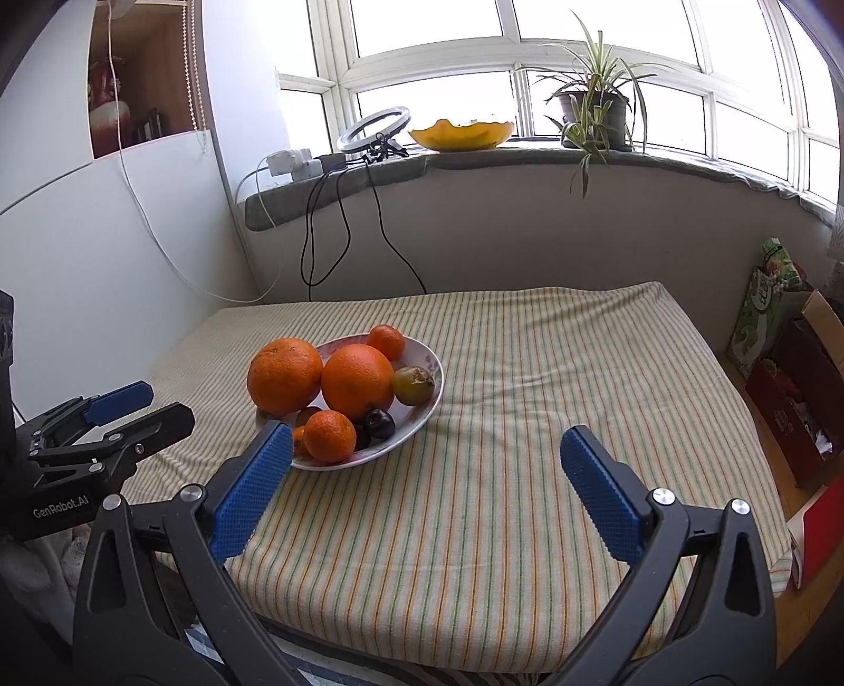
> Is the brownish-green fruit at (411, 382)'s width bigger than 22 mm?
yes
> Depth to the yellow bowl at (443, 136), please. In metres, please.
0.472 m
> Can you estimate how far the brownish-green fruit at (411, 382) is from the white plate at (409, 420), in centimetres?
3.1 cm
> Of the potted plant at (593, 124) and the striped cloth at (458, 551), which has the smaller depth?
the striped cloth
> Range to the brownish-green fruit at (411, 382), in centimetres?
25.2 cm
